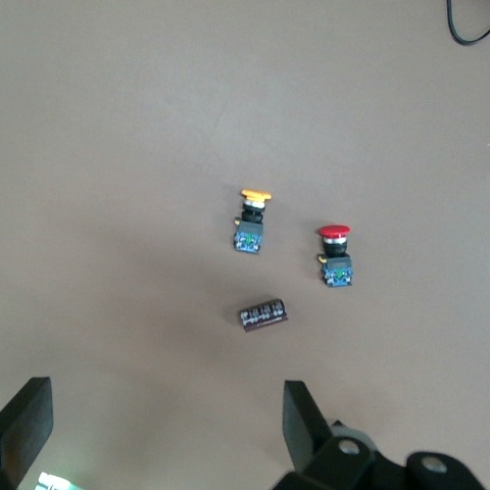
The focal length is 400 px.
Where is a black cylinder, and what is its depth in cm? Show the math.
Position in the image: (263, 315)
Endpoints: (241, 321), (284, 308)
Apparent span = √((284 − 241)² + (321 − 308)²) = 45 px
Real span ≈ 6.1 cm
Distance = focal length × real span / apparent span = 400 × 6.1 / 45 = 54.2 cm
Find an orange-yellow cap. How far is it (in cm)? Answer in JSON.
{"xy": [251, 218], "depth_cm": 51.0}
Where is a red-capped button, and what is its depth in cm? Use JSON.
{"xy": [337, 256], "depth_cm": 51.1}
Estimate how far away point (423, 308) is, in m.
0.544
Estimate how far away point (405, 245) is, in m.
0.531
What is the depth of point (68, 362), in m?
0.586
